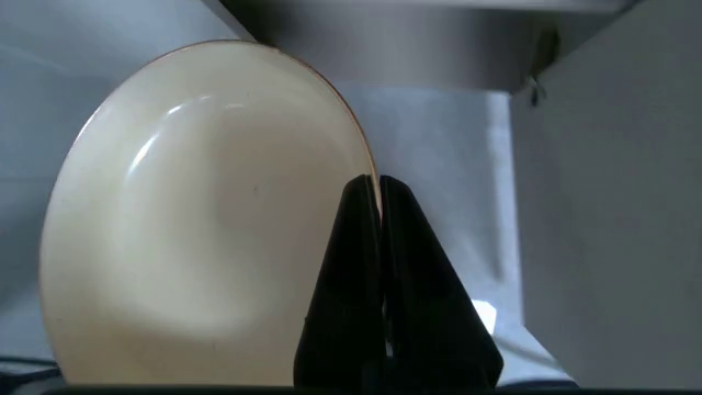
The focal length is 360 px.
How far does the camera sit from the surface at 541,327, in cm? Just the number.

51.6

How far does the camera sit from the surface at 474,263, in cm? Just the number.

73.0

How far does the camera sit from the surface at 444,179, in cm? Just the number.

72.5

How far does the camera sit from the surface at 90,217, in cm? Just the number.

17.0

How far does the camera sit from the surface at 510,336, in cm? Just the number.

73.2

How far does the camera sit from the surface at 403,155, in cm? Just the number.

73.4

